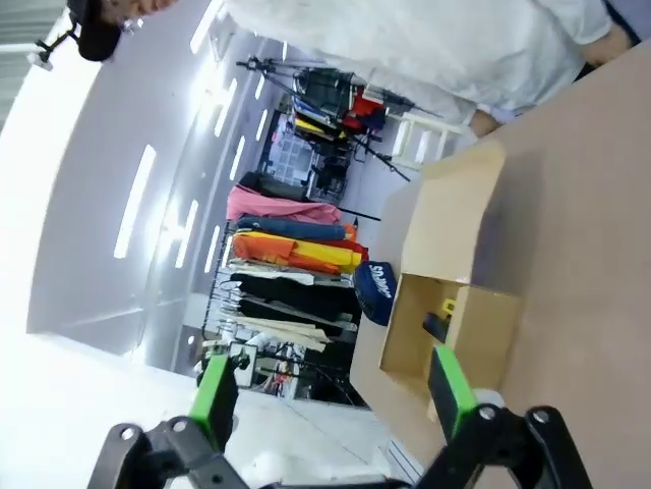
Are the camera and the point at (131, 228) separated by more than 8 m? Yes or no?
no

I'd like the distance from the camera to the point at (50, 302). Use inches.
approx. 76.3 in

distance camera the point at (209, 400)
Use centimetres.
approx. 11.3 cm

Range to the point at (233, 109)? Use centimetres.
approx. 522.1 cm

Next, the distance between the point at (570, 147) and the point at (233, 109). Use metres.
approx. 5.538 m

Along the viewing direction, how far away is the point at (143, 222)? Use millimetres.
approx. 3478 mm

